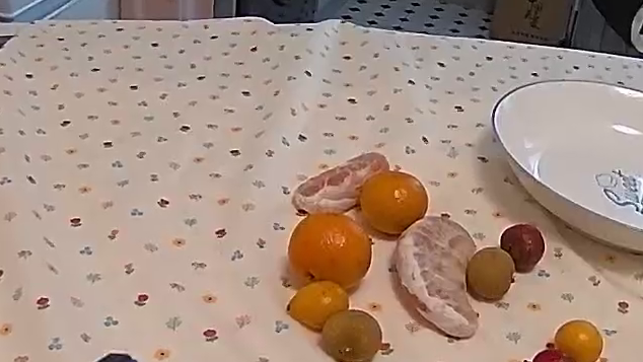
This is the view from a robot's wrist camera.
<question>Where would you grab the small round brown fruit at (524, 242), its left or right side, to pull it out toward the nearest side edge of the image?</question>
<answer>right</answer>
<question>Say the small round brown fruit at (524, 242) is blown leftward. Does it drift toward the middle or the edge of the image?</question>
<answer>the middle</answer>
